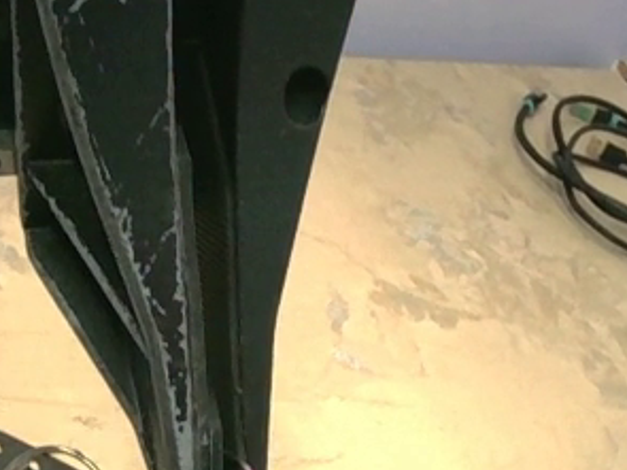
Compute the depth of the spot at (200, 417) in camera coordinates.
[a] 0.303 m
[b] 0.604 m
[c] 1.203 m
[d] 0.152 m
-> [d]
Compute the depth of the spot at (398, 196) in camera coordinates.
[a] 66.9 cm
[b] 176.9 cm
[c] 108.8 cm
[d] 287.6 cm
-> [a]
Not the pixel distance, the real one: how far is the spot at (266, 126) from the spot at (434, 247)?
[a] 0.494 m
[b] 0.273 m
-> [a]
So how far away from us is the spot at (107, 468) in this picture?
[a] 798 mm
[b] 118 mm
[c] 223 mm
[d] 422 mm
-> [d]
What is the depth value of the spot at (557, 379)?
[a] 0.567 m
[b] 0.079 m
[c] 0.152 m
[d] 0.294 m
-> [a]
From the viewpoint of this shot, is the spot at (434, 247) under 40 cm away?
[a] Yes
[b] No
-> [b]
